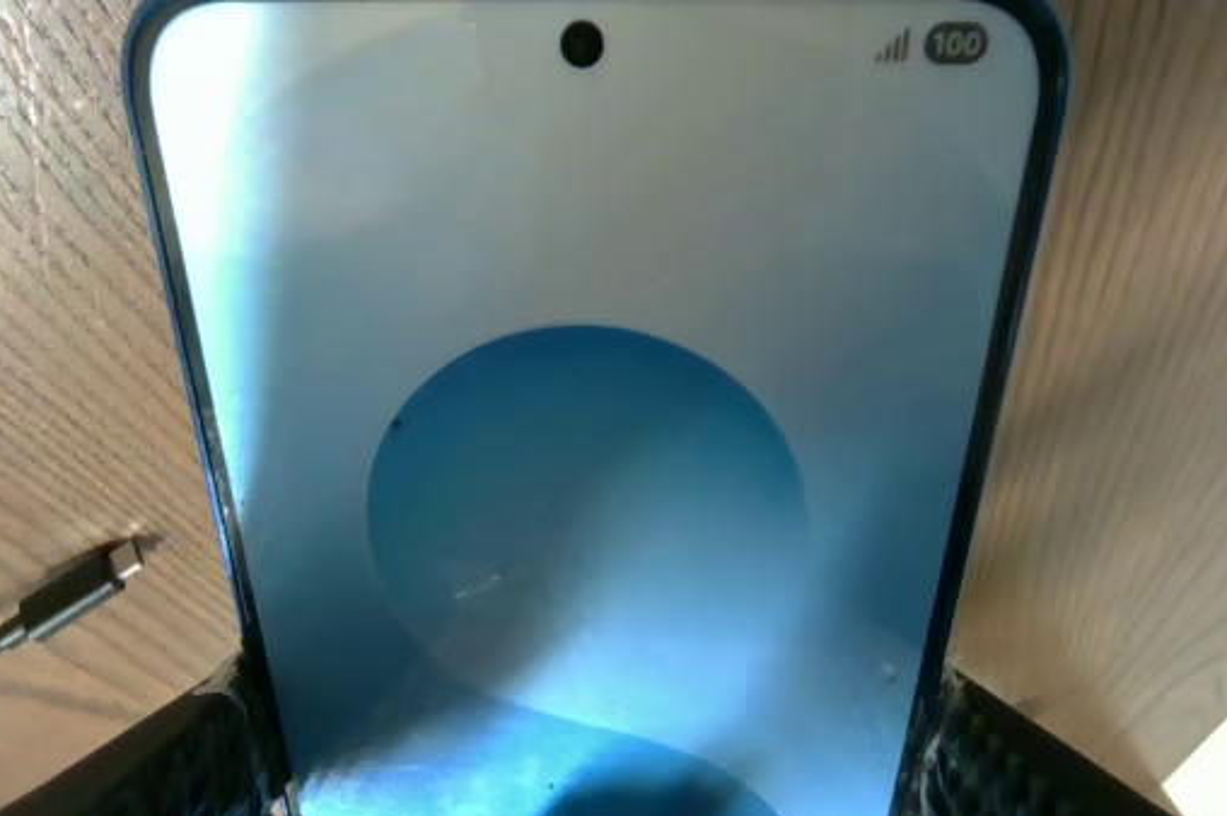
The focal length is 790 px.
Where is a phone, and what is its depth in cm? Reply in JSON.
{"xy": [595, 249], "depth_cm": 7.1}
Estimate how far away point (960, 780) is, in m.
0.080
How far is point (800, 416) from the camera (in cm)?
7.6
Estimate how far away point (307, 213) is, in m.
0.070
